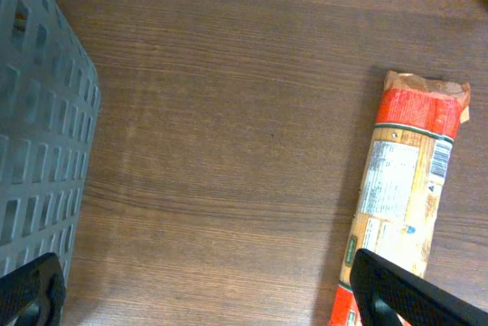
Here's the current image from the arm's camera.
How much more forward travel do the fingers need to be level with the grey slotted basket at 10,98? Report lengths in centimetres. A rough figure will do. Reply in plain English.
The axial distance from the jaws to the grey slotted basket at 10,98 is 11 centimetres.

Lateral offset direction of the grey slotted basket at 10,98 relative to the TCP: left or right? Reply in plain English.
Relative to my fingers, the grey slotted basket at 10,98 is on my left.

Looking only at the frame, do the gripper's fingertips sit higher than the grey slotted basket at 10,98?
No.

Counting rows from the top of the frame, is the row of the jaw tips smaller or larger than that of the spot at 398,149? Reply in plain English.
The row number is larger for the jaw tips.

